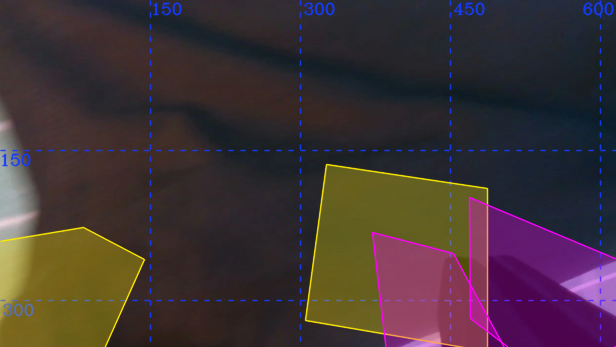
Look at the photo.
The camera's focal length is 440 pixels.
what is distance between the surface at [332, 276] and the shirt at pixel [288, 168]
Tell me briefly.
About 5.8 centimetres, straight-line.
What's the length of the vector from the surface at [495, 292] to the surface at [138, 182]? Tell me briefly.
Close to 15.1 centimetres.
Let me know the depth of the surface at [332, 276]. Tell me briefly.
It's about 21.9 centimetres away.
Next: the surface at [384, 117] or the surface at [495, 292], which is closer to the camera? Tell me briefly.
I'd say the surface at [495, 292].
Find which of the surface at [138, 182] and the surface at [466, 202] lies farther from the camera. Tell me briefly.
It's the surface at [466, 202].
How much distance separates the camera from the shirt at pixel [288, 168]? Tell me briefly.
21.1 centimetres, roughly.
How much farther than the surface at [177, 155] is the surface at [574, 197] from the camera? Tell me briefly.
The surface at [574, 197] is farther by 6.7 centimetres.
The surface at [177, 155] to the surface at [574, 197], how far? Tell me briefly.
Close to 22.6 centimetres.
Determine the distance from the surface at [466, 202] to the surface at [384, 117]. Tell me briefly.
Roughly 6.7 centimetres.
